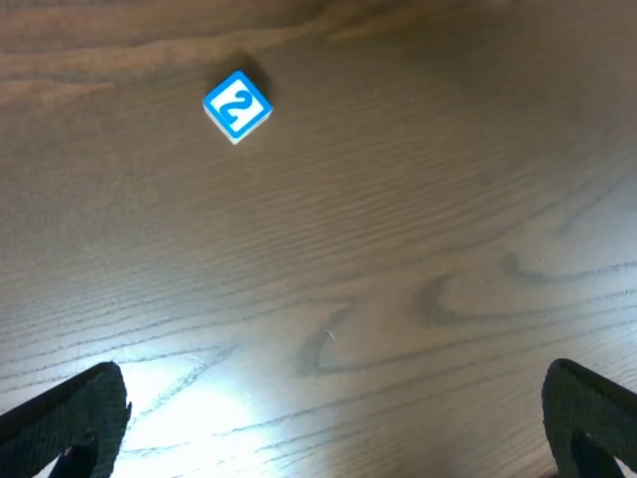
From where the picture was taken, the spot at (303, 223) is about 29.6 centimetres away.
Relative to the camera, the spot at (132, 49) sits at a depth of 26.4 centimetres.
In the depth comparison of the spot at (174, 120) and the spot at (507, 219), the closer one is the spot at (174, 120).
